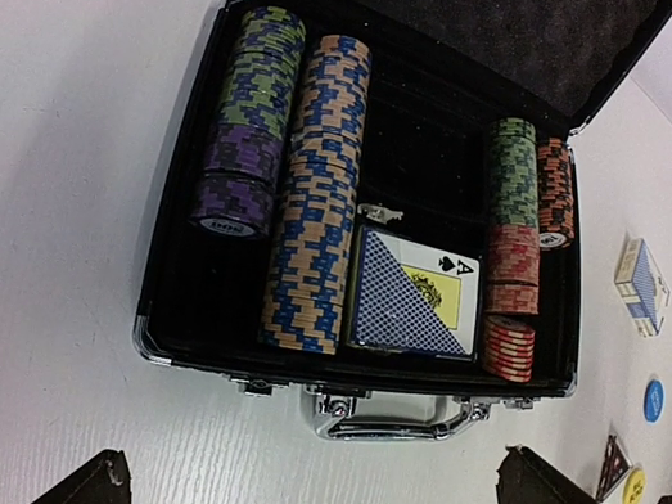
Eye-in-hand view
### How much is the distance from the case handle near [393, 415] to the blue card deck near [413, 291] in cm? A rough figure will do. Reply in plain English.
roughly 8 centimetres

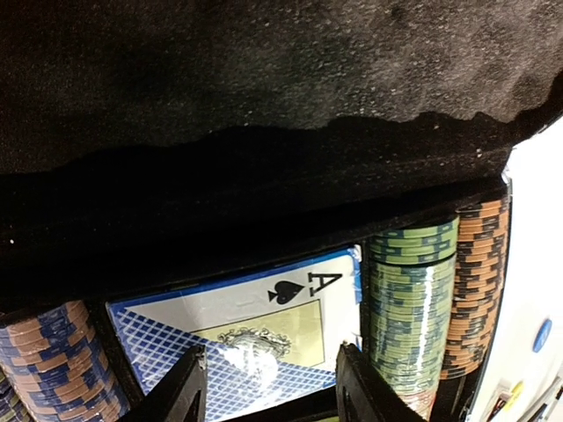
### How much is the distance from the spot at [197, 173] to the open case near [264, 70] in cm? A rough figure will do. Reply in plain English.
roughly 3 centimetres

